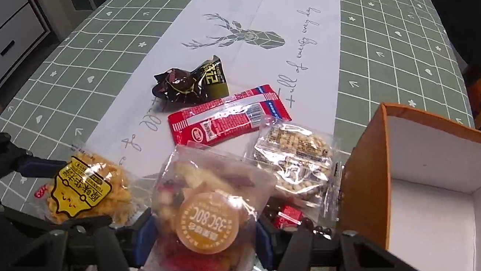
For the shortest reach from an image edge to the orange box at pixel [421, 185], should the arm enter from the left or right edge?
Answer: right
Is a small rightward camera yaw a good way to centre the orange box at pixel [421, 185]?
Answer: yes
